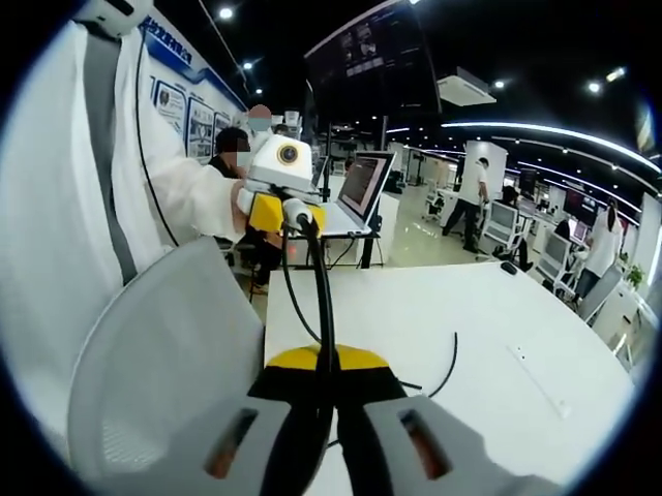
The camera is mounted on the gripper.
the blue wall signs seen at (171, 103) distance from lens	131.1 cm
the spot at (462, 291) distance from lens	62.3 cm
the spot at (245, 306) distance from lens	40.4 cm
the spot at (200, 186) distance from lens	28.7 cm
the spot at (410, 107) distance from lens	44.7 cm
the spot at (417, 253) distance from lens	289.4 cm
